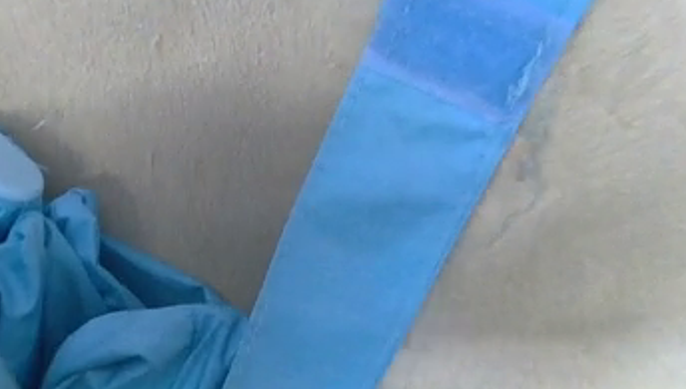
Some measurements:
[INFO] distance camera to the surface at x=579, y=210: 168mm
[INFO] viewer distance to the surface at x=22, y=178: 166mm
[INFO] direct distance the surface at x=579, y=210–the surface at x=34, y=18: 116mm
